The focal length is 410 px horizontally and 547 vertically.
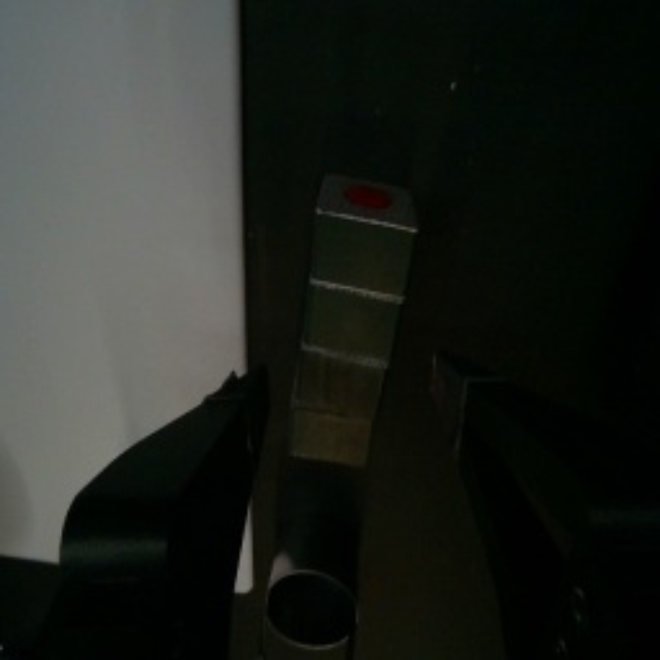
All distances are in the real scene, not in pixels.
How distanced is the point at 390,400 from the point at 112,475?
141 mm

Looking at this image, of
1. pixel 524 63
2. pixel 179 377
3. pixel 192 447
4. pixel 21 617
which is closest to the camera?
pixel 192 447

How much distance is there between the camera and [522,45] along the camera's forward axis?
140 mm

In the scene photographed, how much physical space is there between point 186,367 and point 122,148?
8.0cm

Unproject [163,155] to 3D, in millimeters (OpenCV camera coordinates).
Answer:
(-68, -52, 163)

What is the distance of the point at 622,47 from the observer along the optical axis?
138mm

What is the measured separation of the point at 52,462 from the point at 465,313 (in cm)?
24.0

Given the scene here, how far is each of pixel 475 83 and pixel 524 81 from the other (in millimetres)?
17

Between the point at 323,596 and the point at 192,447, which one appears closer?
the point at 192,447

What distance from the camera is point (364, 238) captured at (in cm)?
14.3

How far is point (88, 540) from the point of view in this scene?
7.0 cm

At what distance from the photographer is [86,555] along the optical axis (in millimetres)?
70

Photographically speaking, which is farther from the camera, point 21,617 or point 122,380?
point 21,617

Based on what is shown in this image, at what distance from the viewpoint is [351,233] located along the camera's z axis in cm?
14.2

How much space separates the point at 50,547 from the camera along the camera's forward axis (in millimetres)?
266

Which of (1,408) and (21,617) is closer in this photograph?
(1,408)

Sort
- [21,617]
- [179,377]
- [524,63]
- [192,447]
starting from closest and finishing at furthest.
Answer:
[192,447], [524,63], [179,377], [21,617]

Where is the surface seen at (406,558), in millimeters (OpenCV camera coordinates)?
(44, 103, 240)

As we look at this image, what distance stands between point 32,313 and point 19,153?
0.060 metres

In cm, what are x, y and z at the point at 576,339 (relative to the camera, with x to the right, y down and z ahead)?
(10.9, 0.4, 17.9)

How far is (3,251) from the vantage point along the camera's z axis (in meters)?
0.188

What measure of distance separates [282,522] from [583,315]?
0.584ft

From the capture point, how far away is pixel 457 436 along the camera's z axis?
0.418 feet
